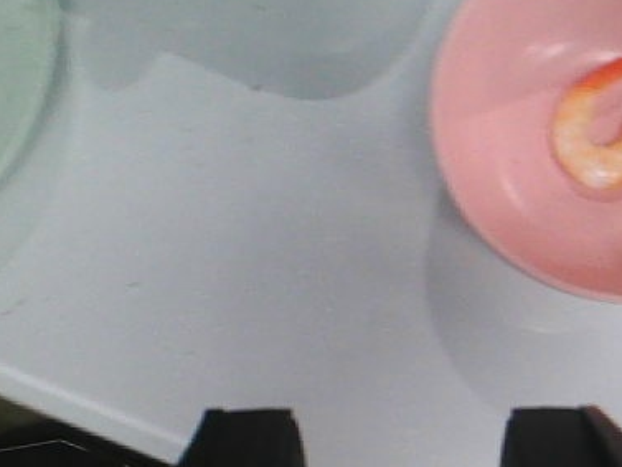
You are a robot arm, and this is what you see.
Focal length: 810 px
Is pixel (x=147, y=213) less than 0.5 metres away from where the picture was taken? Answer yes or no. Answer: yes
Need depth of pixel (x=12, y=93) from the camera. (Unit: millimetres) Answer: ~342 millimetres
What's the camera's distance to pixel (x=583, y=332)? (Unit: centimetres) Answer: ~30.9 centimetres
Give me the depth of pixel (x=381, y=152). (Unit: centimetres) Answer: ~33.2 centimetres
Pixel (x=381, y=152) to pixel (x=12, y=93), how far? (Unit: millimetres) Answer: ~150 millimetres
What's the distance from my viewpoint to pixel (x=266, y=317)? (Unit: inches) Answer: ~12.6 inches
